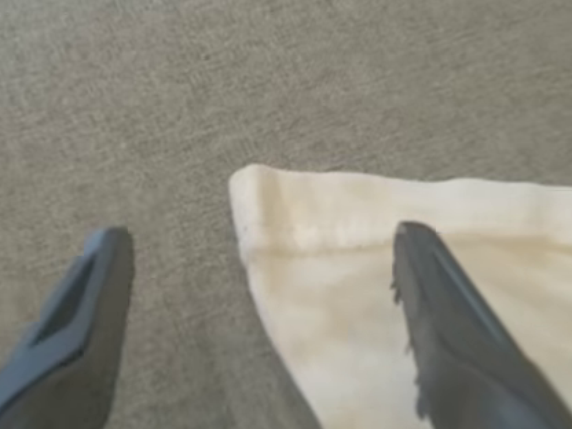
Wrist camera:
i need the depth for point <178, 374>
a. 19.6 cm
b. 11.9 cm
b.

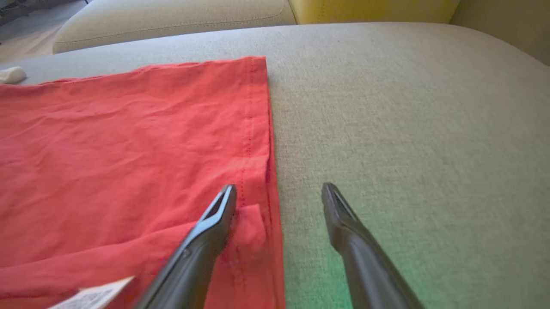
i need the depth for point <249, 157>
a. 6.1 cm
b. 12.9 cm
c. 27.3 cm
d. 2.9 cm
b.

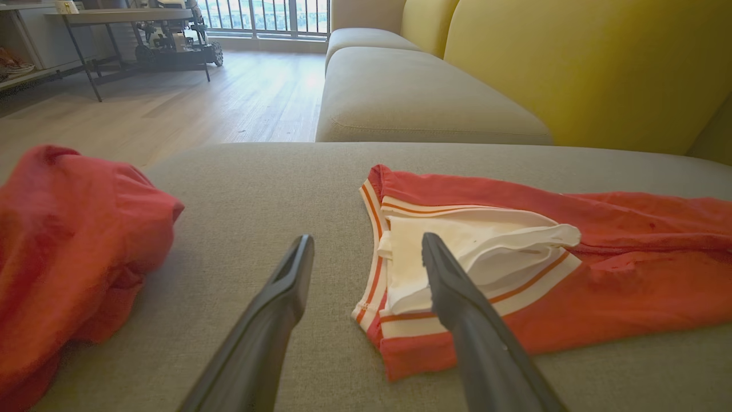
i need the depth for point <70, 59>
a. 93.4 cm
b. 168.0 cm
b.

